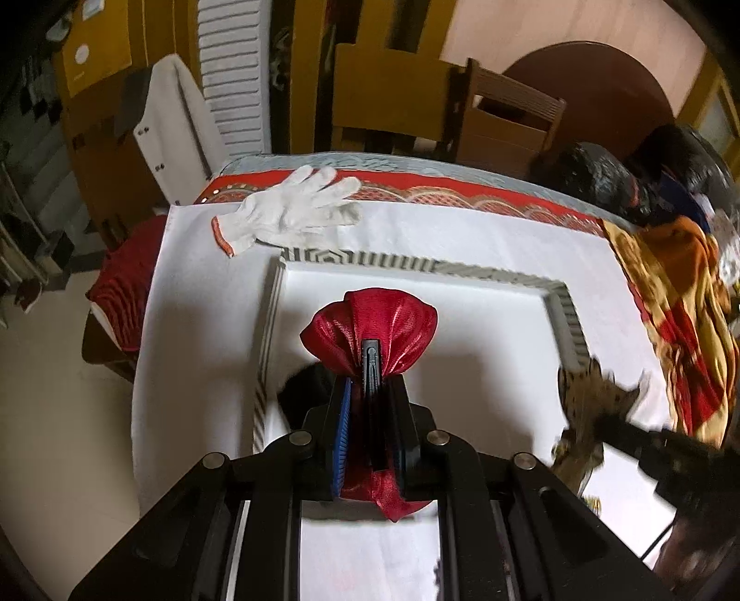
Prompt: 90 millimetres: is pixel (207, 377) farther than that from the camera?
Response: yes

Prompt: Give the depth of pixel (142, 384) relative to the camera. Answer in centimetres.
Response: Pixel (142, 384) sits about 20.2 centimetres away.

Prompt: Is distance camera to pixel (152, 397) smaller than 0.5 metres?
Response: yes

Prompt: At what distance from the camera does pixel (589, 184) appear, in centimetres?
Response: Roughly 59.6 centimetres from the viewpoint.

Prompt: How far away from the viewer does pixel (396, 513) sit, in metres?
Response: Depth: 0.101 metres.

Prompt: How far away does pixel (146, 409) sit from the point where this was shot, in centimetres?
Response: 19.1 centimetres or so.

